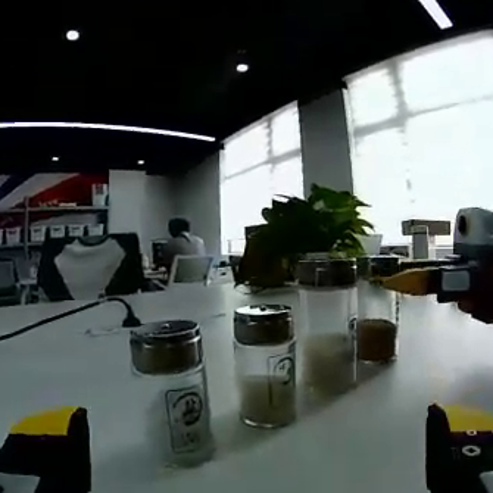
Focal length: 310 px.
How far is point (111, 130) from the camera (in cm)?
396.5
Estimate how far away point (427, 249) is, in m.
1.013
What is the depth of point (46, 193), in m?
4.041
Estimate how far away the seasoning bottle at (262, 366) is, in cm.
22.1
